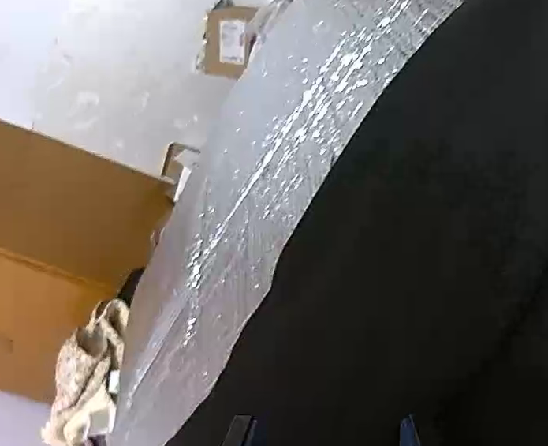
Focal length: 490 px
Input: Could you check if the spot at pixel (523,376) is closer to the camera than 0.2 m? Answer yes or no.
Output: Yes
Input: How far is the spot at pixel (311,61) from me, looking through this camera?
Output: 0.364 m
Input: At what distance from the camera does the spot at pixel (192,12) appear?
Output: 1.361 m
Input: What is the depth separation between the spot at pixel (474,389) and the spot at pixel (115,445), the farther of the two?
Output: 0.453 m
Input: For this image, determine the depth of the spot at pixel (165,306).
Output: 0.514 m
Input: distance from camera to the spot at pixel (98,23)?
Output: 1.368 m
